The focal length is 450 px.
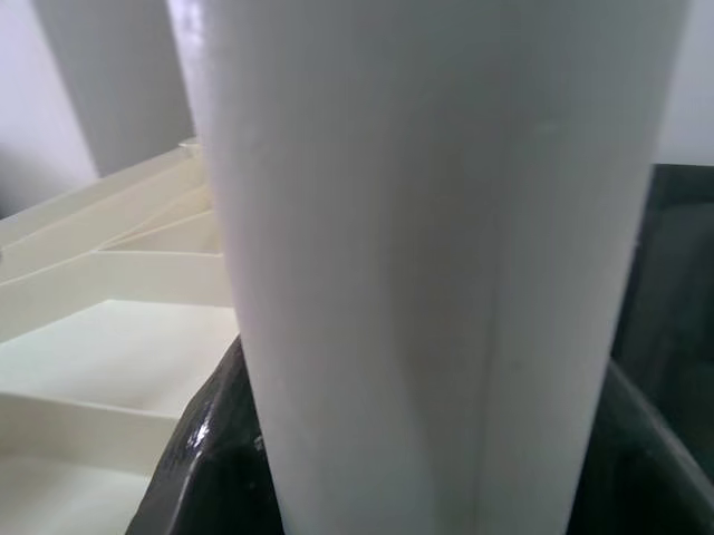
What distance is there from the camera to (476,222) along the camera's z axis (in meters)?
0.045

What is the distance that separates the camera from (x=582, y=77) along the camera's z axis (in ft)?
0.136

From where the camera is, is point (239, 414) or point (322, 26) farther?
point (239, 414)

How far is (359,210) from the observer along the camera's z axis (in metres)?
0.045

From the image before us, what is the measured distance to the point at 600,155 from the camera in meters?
0.046

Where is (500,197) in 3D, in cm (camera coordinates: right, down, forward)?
(1.4, -0.6, 4.5)

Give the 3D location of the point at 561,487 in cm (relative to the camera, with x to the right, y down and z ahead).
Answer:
(2.7, 2.9, 5.8)

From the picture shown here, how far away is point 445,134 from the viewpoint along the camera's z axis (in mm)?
42

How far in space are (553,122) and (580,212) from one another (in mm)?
11

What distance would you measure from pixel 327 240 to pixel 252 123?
0.014 metres

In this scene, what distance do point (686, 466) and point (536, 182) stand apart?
0.043 meters

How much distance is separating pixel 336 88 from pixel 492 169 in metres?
0.017

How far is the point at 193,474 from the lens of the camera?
0.180 ft

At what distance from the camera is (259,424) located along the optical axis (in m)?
0.061

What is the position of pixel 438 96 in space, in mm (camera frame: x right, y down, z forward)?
(7, -15, 41)

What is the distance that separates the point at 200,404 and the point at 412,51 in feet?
0.169

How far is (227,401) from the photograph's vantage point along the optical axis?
0.061 metres

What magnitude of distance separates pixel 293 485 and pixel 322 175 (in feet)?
0.135

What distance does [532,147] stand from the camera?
4.3 centimetres
